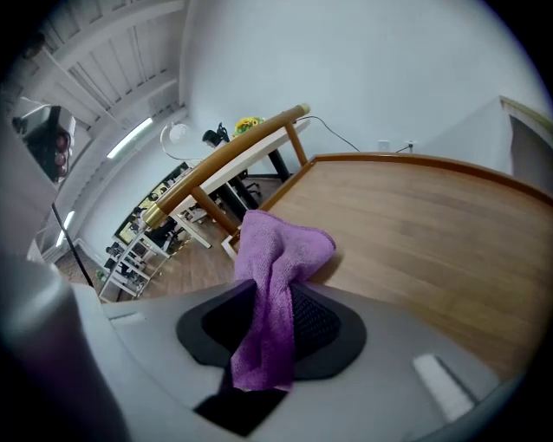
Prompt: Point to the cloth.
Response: column 277, row 258

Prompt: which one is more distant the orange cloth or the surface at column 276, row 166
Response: not in this picture

